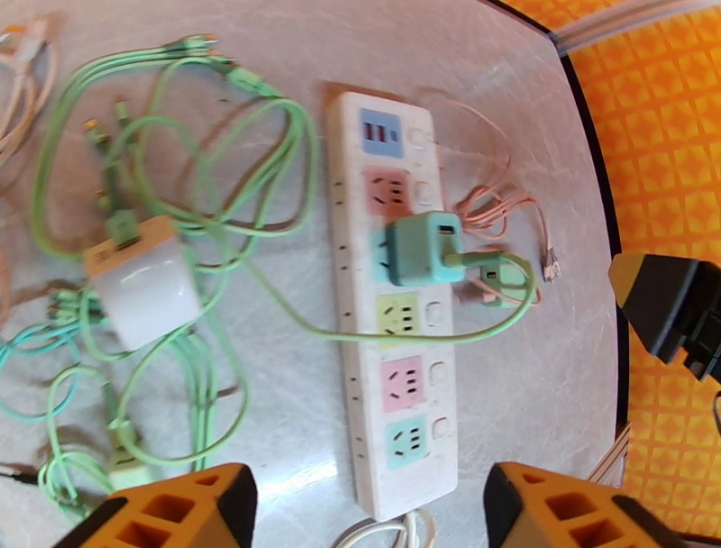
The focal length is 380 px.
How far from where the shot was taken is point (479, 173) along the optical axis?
0.334 metres

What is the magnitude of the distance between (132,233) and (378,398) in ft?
0.564

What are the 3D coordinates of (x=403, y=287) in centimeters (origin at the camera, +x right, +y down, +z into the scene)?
(2.6, -0.1, 24.6)

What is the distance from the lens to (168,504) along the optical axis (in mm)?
68

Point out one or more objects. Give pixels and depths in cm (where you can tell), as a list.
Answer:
- white adapter (143,284): 15.4 cm
- green cable (506,323)
- teal plug (424,248): 20.9 cm

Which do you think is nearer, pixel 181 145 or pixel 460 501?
pixel 181 145

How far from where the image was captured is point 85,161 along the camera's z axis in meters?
0.171

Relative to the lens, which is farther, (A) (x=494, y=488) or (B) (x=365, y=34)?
(B) (x=365, y=34)

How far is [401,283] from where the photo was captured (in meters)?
0.233

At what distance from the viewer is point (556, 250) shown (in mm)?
400

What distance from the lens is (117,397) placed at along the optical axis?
17.8 centimetres

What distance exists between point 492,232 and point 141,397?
0.315 meters

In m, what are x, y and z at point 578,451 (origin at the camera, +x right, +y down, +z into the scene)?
(0.304, 0.229, 0.432)

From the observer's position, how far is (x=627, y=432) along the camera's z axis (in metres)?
0.544

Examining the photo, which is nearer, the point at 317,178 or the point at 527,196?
the point at 317,178

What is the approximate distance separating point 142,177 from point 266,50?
0.133 m

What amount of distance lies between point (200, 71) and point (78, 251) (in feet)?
0.469

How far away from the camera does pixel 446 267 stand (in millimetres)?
204
